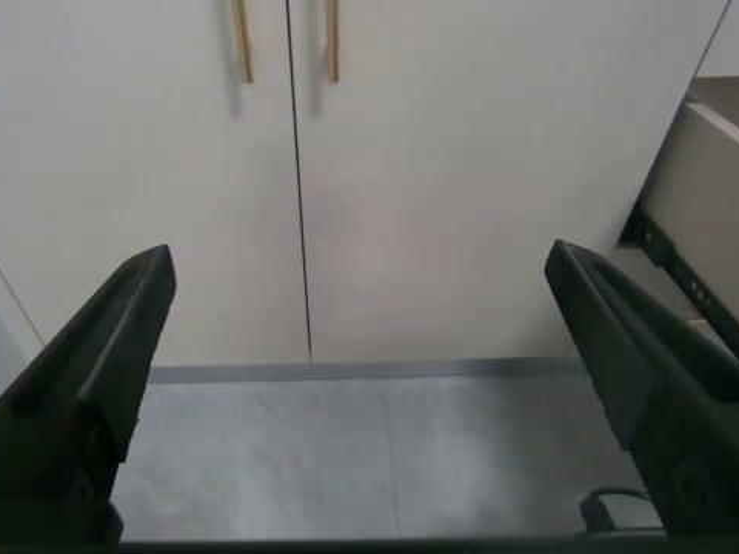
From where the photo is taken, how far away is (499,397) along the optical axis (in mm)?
879

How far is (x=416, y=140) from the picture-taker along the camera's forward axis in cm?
54.4

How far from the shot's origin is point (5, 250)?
0.572 metres

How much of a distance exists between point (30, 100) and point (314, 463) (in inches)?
24.14

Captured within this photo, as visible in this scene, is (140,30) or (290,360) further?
(290,360)

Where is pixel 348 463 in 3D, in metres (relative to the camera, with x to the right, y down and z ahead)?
(-0.034, 0.292, 0.786)

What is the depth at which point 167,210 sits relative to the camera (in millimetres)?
566

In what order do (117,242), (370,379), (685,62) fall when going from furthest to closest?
(370,379), (117,242), (685,62)

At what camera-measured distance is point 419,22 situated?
0.463 m

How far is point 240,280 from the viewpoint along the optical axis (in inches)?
25.70

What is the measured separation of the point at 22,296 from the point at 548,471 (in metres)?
0.796

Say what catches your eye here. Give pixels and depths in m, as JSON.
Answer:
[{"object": "cabinet doors", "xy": [297, 170], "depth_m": 0.554}]

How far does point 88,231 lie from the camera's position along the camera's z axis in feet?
1.873

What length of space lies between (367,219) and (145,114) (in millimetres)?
267

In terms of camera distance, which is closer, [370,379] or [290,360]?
[290,360]

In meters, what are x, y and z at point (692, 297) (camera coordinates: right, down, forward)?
(0.339, 0.022, 0.563)

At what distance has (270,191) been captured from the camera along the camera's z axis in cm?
56.6

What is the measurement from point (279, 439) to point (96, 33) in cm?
61.9
